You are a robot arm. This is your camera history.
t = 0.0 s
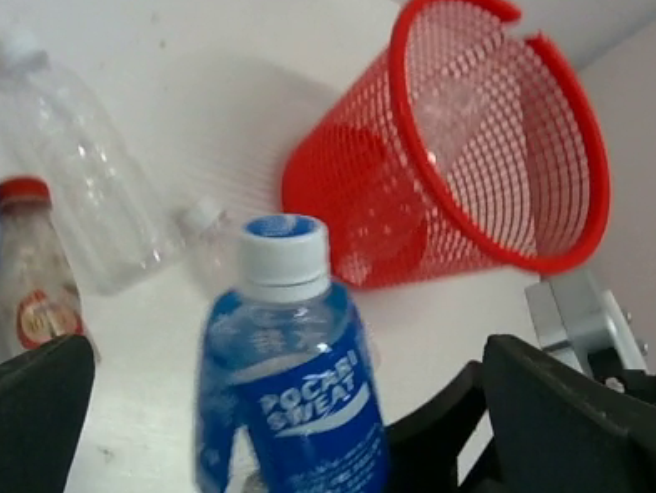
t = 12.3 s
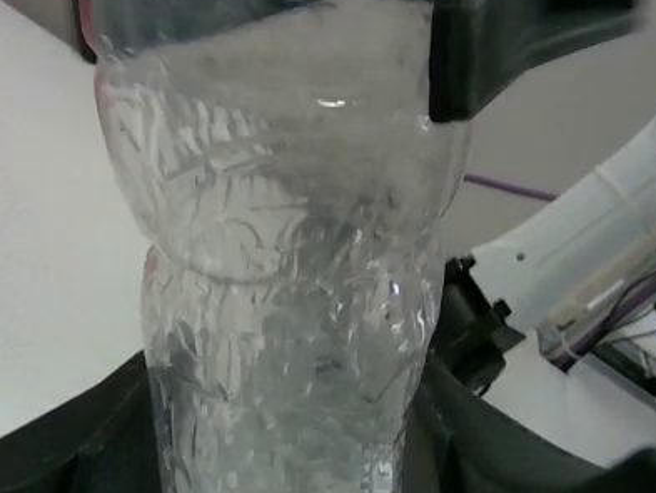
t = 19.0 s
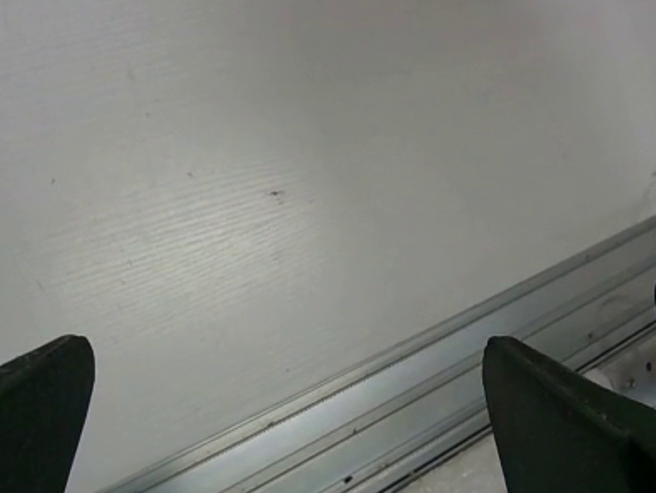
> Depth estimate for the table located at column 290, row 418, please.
Maybe 37.5 centimeters.
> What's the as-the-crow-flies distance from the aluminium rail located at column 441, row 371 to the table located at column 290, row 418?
They're about 10.9 centimeters apart.
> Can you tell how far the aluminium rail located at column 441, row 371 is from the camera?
Maybe 42.4 centimeters.
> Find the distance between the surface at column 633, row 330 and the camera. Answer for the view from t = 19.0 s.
Roughly 50.5 centimeters.
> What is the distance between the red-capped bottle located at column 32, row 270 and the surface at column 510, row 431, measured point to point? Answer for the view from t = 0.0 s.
Just about 39.3 centimeters.
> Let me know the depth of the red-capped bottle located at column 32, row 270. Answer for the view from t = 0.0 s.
Roughly 44.2 centimeters.
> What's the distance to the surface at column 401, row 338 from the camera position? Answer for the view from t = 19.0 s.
The surface at column 401, row 338 sits about 41.6 centimeters away.
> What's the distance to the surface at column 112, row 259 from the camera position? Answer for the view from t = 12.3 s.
53.3 centimeters.
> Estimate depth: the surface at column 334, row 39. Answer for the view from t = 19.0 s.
Roughly 43.7 centimeters from the viewpoint.
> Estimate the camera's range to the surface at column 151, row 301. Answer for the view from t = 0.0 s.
I'd say 52.6 centimeters.
